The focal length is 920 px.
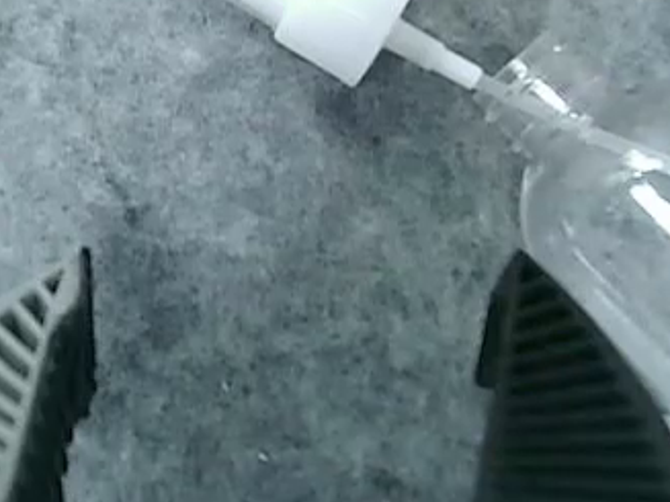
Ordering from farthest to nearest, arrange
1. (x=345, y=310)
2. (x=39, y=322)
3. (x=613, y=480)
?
(x=345, y=310), (x=39, y=322), (x=613, y=480)

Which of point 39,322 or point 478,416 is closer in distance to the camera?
point 39,322

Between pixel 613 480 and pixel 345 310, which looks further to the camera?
pixel 345 310

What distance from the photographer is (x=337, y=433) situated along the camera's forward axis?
0.147 m

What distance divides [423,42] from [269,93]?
1.01 inches

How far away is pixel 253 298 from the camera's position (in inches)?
5.73

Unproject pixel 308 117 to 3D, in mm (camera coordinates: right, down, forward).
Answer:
(-4, -22, 150)

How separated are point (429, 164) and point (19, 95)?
67 mm

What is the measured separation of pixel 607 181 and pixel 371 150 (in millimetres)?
37

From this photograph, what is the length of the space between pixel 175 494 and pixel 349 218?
0.050 meters

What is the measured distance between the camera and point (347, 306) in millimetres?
149

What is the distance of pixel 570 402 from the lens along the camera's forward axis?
10.3 centimetres

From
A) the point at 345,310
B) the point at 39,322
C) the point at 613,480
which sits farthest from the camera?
the point at 345,310

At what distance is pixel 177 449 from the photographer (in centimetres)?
14.1

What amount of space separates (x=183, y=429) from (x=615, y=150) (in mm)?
80

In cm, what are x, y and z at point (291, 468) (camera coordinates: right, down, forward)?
(-0.7, 3.3, 14.5)

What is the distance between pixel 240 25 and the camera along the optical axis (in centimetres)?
14.9

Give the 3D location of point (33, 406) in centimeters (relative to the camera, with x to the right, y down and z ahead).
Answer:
(-3.2, 1.7, 9.8)

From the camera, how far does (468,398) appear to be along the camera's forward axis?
0.497 feet

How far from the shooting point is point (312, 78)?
151 mm

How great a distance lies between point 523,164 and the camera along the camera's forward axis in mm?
158

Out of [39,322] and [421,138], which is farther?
[421,138]
